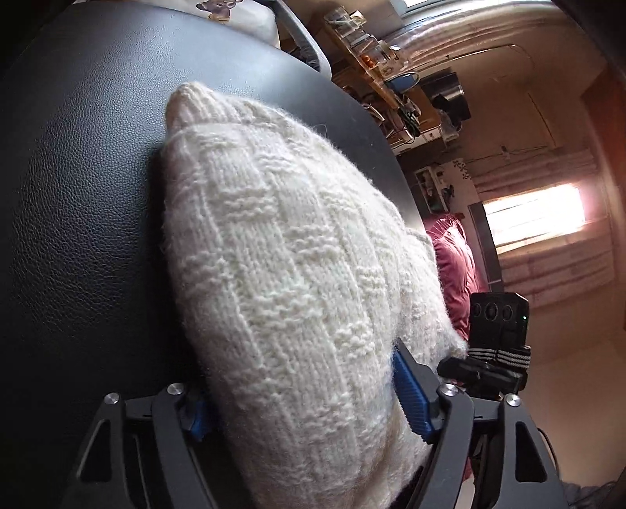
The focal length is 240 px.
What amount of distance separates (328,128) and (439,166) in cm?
259.9

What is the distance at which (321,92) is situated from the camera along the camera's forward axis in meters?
0.365

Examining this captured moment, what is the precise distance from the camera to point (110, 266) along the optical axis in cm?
9.7

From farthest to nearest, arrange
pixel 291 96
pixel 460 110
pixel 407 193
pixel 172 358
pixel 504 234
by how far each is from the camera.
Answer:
pixel 504 234 → pixel 460 110 → pixel 407 193 → pixel 291 96 → pixel 172 358

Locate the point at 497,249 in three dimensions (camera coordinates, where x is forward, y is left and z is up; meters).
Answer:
(2.225, -2.190, 0.278)

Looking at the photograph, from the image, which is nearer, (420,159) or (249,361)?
(249,361)

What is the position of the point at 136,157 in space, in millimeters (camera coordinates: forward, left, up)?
(113, 116, 76)

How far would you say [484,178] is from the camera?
6.776 ft

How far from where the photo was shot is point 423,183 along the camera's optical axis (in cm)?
235.2

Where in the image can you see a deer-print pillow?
[234, 12]

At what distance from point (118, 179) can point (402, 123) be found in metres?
1.740

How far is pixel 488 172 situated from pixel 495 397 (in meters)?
2.917

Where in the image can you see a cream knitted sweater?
(282, 274)

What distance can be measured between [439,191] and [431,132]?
0.787m

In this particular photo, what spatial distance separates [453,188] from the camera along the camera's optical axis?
7.480ft

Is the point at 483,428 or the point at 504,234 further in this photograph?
the point at 504,234

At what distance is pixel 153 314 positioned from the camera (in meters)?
0.110

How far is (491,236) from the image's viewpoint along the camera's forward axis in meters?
2.207

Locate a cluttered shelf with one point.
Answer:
[391, 90]

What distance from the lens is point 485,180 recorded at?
206.5cm
